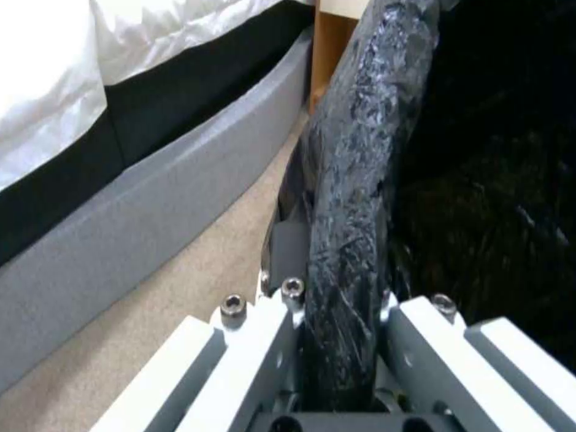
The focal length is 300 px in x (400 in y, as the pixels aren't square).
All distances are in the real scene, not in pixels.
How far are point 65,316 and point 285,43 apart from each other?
2.492 feet

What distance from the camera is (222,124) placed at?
67.8 centimetres

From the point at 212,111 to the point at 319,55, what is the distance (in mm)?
465

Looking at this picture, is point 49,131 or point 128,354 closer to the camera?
point 49,131

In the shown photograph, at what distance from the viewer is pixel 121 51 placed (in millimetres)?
413

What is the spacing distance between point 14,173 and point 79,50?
0.128 meters

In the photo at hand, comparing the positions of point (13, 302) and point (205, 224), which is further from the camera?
point (205, 224)

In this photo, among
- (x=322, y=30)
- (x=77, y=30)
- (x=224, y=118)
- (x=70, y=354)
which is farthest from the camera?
(x=322, y=30)

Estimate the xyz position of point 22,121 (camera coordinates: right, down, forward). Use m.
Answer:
(-0.285, -0.076, 0.315)

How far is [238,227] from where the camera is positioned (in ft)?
2.392

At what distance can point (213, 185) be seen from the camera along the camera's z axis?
69.2cm

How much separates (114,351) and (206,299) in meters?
0.172

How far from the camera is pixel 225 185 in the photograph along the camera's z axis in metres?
0.726

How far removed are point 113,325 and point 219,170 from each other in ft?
1.050

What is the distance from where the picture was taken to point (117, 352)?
20.47 inches

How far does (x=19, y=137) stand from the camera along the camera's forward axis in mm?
321

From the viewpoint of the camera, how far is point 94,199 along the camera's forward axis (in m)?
0.495

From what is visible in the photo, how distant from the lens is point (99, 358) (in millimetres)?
512

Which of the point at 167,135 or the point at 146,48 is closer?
the point at 146,48

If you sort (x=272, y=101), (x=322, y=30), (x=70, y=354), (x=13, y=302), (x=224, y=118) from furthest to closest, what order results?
(x=322, y=30)
(x=272, y=101)
(x=224, y=118)
(x=70, y=354)
(x=13, y=302)

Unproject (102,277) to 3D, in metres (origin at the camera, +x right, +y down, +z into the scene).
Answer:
(-0.339, 0.083, 0.538)

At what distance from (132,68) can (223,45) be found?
0.259m

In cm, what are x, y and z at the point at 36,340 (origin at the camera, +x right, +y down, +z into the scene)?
(-41.3, 15.3, 48.3)
